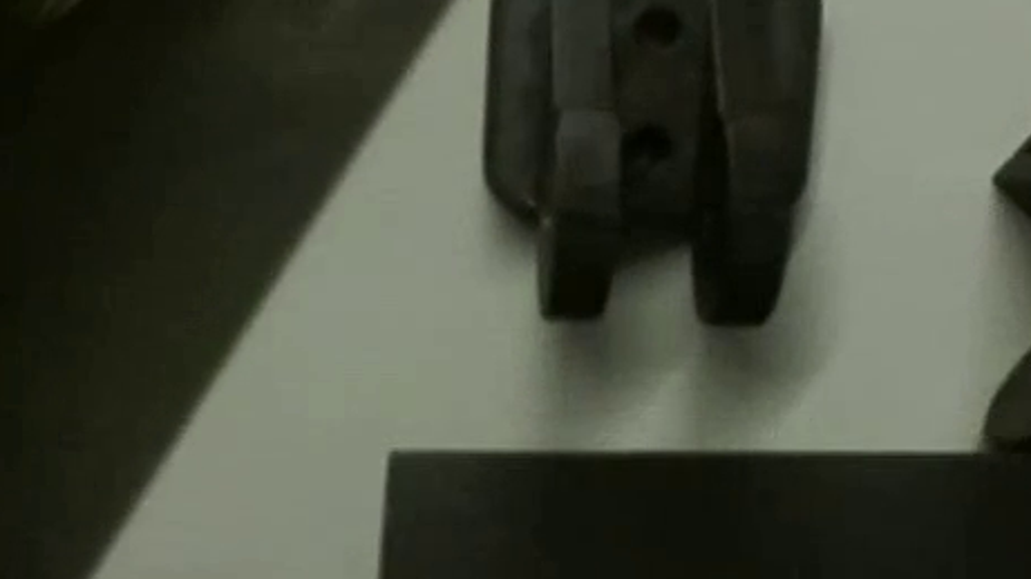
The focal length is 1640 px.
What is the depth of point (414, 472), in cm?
18.1
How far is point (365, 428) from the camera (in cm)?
21.4
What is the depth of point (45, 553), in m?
0.216
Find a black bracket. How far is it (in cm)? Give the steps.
Position in the image: (656, 57)
Edges: (485, 135), (809, 150)
Span in the image = sqrt((809 - 485)^2 + (150 - 135)^2) = 324 px
Physical span ≈ 3.8 cm
Depth = focal length * physical span / span in the image = 1640 * 3.8 / 324 = 19.2 cm
